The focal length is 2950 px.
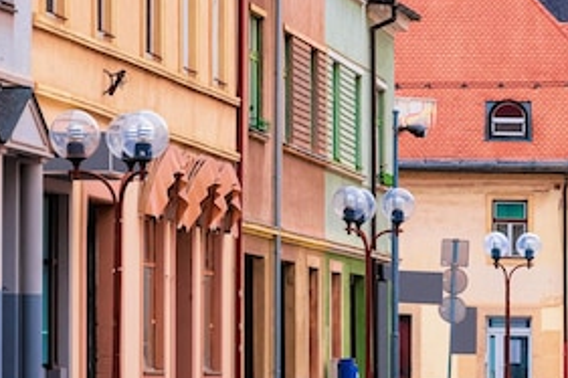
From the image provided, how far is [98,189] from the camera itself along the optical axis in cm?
3330

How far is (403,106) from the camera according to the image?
4505cm

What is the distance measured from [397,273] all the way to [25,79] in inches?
398

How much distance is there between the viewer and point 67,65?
104 feet

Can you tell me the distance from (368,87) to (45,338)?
22.0 metres

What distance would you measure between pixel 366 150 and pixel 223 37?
13581 mm

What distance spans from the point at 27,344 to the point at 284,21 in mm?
15219

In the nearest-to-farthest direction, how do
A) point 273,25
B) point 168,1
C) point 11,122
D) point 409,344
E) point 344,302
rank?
point 11,122 → point 168,1 → point 273,25 → point 344,302 → point 409,344

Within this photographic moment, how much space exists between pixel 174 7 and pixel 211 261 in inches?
164

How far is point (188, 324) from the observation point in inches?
1497

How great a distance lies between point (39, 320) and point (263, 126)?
44.8 feet

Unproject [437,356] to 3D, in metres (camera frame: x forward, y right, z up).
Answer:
(79.36, 4.13, -4.51)

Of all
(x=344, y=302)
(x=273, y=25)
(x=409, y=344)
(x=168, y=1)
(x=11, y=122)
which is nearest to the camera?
(x=11, y=122)

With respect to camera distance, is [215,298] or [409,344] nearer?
[215,298]

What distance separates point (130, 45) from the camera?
34.7m

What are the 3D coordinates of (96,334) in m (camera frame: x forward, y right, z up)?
(33.69, -2.14, -1.66)

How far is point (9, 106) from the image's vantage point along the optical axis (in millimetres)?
28614

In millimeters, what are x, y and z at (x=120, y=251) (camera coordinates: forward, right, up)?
(25295, -1398, -535)

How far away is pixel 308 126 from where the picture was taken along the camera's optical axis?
46822 mm

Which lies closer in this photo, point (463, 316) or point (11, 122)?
point (11, 122)

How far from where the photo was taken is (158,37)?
1430 inches

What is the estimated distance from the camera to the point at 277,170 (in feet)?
144

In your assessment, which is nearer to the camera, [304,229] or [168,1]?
[168,1]
